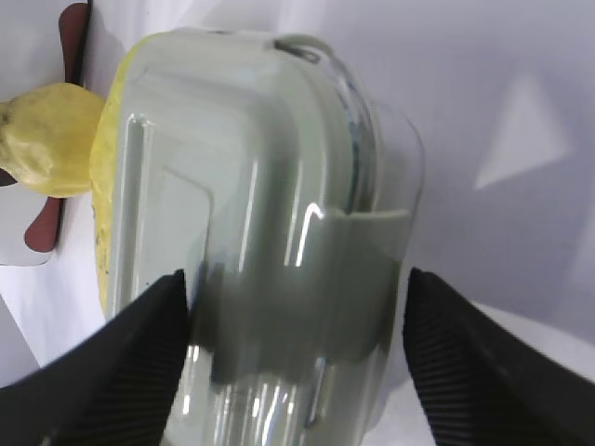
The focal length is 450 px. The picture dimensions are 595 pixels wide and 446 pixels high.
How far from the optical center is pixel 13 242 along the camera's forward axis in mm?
385

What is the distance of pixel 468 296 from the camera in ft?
0.442

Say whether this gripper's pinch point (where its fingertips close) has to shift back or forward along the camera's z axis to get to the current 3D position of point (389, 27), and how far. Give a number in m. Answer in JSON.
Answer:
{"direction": "forward", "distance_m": 0.027}

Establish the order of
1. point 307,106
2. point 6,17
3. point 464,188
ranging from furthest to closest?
point 6,17, point 464,188, point 307,106

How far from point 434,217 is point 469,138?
0.026 m

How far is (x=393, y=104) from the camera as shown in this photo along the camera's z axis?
0.149m

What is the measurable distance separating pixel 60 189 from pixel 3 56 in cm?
9.9

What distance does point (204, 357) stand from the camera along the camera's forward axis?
12.4cm

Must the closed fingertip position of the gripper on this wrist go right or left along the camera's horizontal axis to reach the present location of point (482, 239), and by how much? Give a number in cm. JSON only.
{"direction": "right", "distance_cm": 5.3}

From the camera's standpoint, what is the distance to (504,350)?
81mm

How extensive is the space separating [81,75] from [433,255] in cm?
31.4

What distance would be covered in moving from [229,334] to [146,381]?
0.027m

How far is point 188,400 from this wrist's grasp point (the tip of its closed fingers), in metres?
0.046

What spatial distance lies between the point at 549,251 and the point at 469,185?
0.027 meters

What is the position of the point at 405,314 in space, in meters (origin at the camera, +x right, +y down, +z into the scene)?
(0.028, 0.028, 0.119)

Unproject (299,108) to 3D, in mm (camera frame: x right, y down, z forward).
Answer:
(0, -22, 104)

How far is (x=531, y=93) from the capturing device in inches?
4.66

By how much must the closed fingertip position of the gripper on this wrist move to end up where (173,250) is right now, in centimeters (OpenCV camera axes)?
(-3.7, -1.2, 1.7)

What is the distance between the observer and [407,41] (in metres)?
0.144

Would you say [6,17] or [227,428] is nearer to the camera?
[227,428]

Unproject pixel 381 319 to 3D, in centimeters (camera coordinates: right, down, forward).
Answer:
(2.1, 2.9, 11.8)

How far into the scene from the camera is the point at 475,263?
13.2cm

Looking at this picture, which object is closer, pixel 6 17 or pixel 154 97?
pixel 154 97

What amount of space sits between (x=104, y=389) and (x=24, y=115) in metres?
0.244

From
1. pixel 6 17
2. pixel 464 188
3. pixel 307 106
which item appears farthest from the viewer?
pixel 6 17

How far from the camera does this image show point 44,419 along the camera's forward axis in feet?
0.200

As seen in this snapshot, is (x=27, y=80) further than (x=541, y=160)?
Yes
